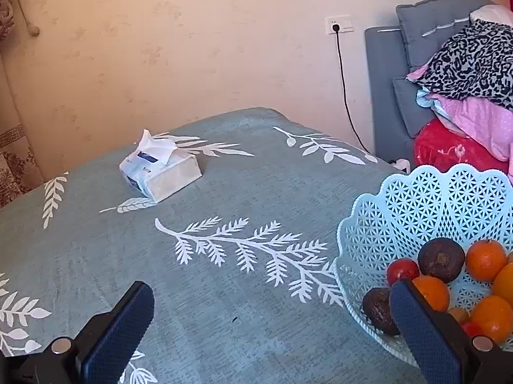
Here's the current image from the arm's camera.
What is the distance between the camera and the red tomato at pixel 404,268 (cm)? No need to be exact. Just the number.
22

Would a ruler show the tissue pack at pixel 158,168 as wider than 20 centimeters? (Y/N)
N

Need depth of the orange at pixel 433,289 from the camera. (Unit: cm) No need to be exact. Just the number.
19

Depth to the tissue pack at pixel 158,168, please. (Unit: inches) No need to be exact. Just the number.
16

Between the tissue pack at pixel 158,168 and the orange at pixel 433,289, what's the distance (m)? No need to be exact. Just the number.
0.38

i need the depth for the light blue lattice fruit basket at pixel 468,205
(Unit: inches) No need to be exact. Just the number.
10

